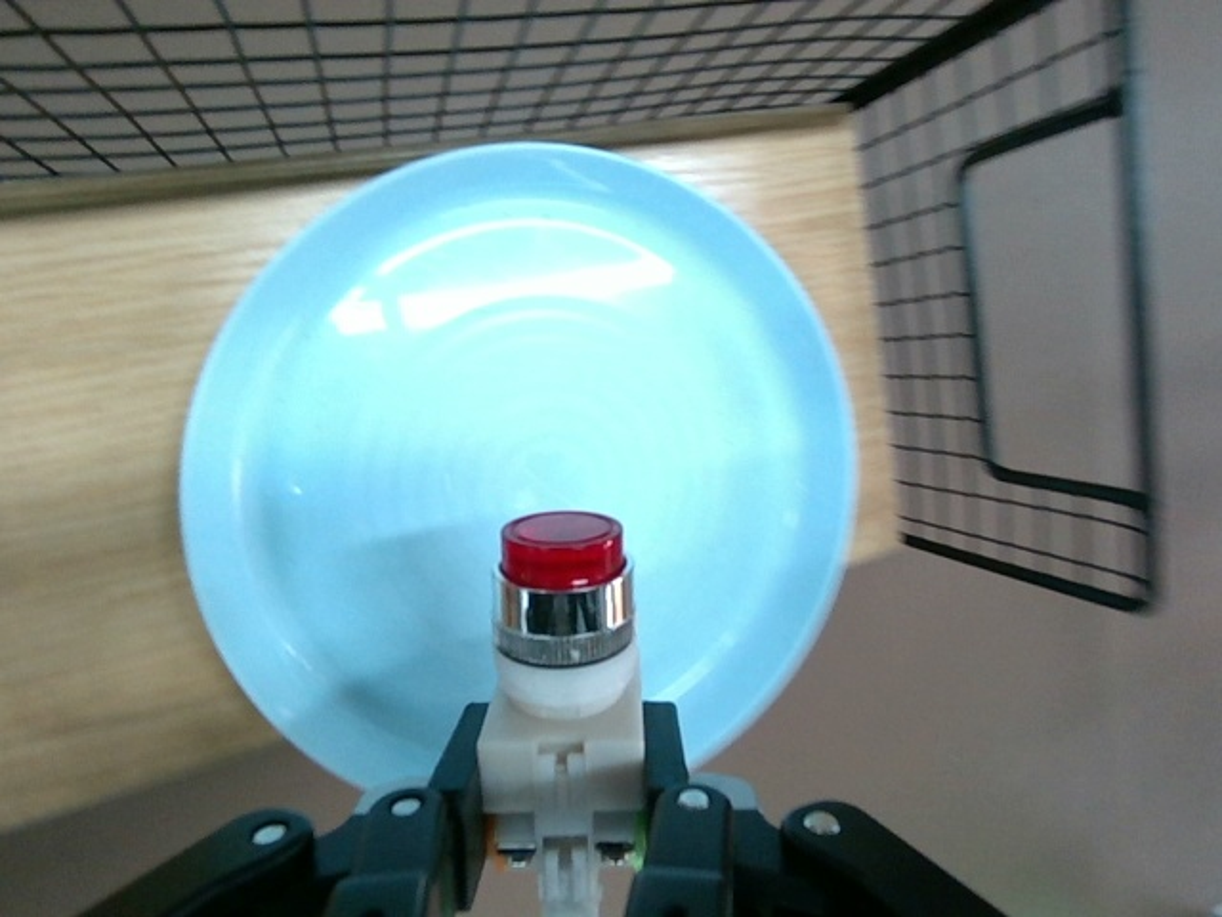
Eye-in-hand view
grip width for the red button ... 0.025 m
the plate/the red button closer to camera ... The red button
